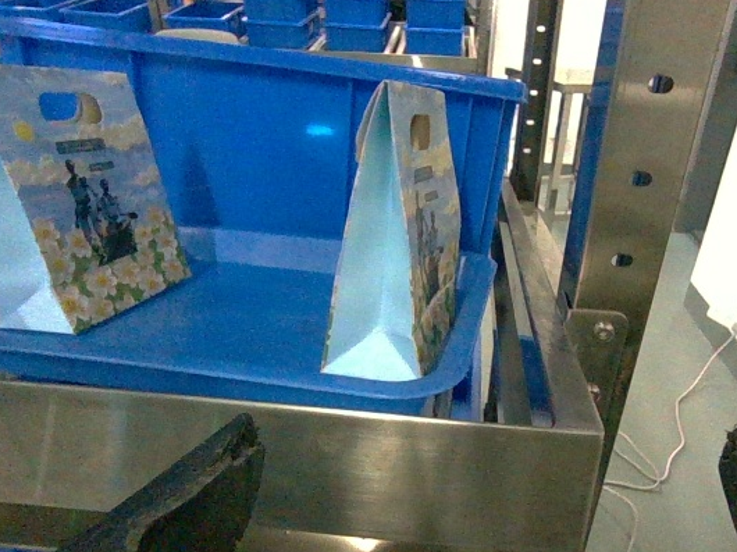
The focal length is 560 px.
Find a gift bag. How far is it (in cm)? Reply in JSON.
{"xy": [84, 246], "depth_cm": 34.5}
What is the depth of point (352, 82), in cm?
45.1
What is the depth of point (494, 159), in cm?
46.5
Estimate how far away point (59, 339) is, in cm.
31.2
